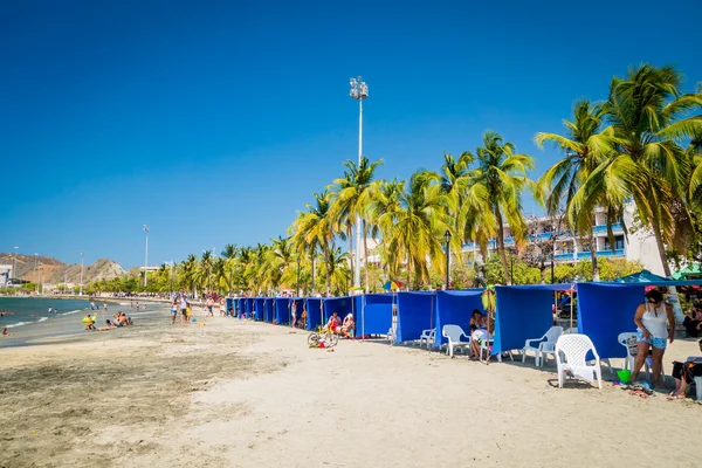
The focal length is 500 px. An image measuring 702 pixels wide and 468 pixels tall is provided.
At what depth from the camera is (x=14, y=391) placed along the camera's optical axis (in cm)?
1055

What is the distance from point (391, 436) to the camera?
261 inches

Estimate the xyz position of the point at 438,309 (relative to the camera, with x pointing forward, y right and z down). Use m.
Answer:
(16.22, 2.84, 2.46)

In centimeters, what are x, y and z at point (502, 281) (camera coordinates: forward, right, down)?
(5159, 1569, 491)

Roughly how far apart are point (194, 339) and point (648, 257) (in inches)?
1774

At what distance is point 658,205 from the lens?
51.3 ft

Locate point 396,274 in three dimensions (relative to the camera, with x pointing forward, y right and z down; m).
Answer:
(31.59, 2.86, 2.56)

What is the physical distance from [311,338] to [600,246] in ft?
161

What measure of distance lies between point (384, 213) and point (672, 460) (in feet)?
81.4

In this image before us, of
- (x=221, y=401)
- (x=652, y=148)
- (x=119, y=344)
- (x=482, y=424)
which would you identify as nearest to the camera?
(x=482, y=424)

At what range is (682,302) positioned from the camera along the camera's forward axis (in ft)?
112

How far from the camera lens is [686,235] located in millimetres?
18391

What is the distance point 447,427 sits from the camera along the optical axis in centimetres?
705

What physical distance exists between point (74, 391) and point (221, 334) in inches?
671

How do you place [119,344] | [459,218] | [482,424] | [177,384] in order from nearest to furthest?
[482,424]
[177,384]
[119,344]
[459,218]

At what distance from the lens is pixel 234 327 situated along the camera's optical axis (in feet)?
112

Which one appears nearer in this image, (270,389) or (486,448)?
(486,448)

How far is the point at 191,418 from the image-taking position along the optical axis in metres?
7.71

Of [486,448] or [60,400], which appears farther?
[60,400]

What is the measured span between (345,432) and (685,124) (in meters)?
14.4

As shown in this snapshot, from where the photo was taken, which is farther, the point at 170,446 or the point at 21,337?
the point at 21,337

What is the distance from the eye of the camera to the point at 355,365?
44.9ft

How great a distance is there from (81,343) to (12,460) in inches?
776
